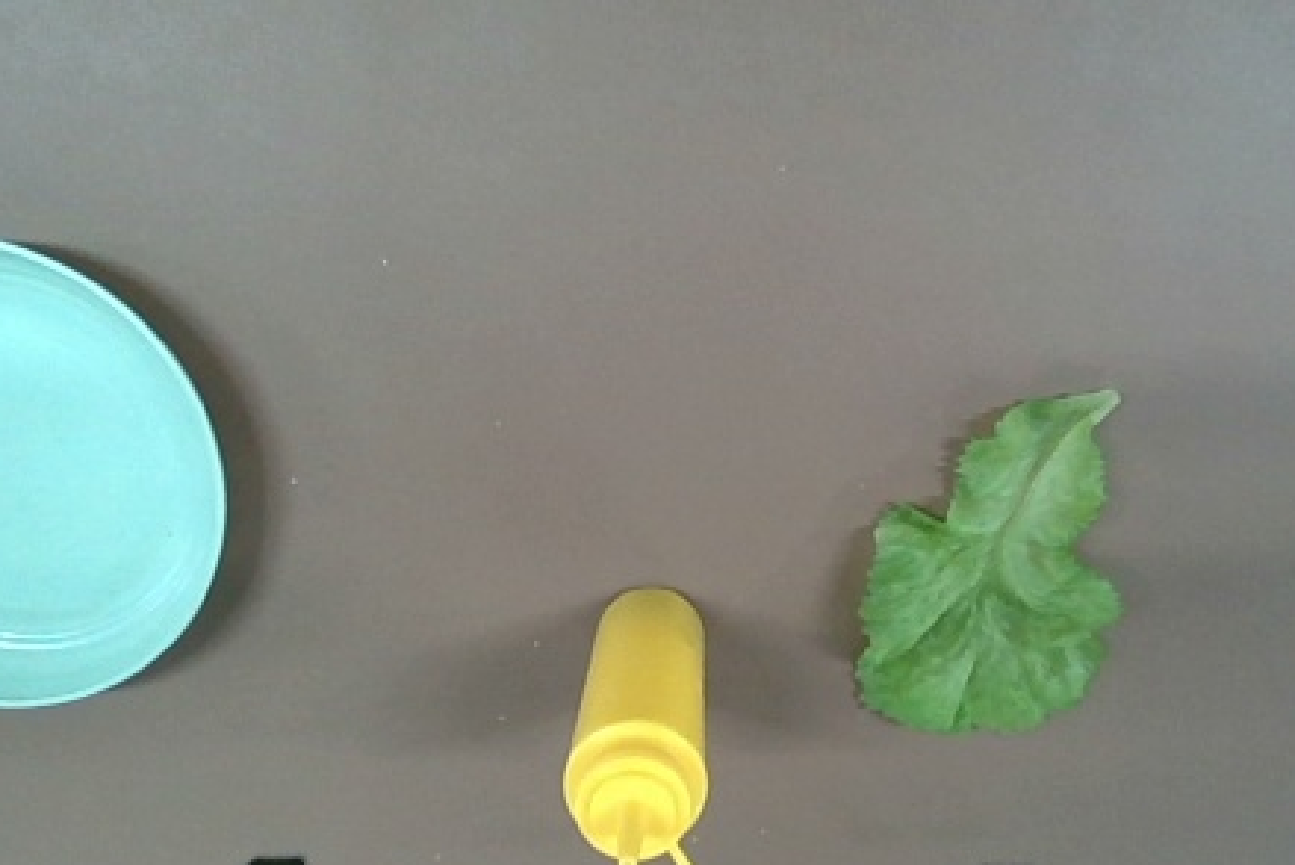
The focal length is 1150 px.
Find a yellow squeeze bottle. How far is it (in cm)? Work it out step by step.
Location: (635, 769)
Edge pixels: (571, 806), (706, 774)
Span in the image = sqrt((706 - 571)**2 + (806 - 774)**2) = 139 px
Real span ~ 4.5 cm
Depth = focal length * real span / span in the image = 1150 * 4.5 / 139 = 37.2 cm
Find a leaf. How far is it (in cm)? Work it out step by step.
Location: (980, 612)
Edge pixels: (874, 560), (1081, 560)
Span in the image = 1081 - 874 = 207 px
Real span ~ 8.7 cm
Depth = focal length * real span / span in the image = 1150 * 8.7 / 207 = 48.3 cm
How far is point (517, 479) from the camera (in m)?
0.489
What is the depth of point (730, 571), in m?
0.504
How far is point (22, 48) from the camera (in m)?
0.438
